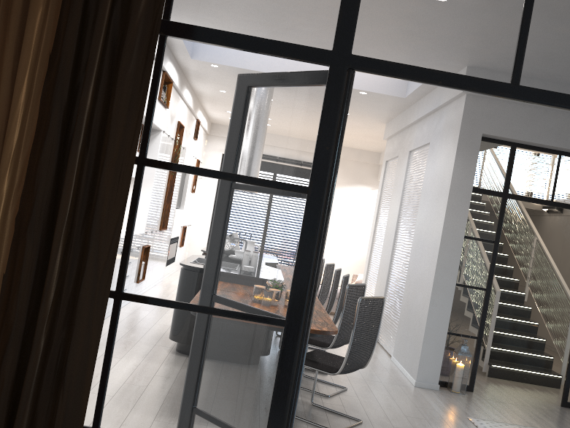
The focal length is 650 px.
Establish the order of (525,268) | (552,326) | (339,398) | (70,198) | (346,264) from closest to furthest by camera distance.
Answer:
(70,198) < (339,398) < (552,326) < (525,268) < (346,264)

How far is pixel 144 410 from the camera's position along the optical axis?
245 centimetres

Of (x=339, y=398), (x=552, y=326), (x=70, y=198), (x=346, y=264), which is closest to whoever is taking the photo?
(x=70, y=198)

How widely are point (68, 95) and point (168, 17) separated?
0.55m

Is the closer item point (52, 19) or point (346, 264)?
point (52, 19)

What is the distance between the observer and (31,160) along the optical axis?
215 centimetres

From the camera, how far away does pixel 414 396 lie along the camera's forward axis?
6.27 metres

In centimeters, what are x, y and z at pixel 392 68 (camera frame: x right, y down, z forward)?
(41, -55, 247)

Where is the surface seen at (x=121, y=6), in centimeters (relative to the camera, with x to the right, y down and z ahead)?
(-54, -68, 214)

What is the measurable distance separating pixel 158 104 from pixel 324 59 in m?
0.65

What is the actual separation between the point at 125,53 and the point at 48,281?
0.77 m

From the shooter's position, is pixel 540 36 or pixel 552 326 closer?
pixel 540 36

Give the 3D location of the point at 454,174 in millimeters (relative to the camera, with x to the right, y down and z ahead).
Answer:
(1753, -404, 6701)

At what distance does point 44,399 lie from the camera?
2.09m

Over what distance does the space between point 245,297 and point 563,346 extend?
6812 millimetres

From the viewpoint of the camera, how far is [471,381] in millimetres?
6894

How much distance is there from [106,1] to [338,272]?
5735mm

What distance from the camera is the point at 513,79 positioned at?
8.16ft

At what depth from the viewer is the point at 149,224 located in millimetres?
2446

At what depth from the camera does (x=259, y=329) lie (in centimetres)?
246

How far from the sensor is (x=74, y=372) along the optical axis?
6.65 feet

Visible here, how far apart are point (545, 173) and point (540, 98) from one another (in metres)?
4.80

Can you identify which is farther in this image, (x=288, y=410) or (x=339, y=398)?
(x=339, y=398)
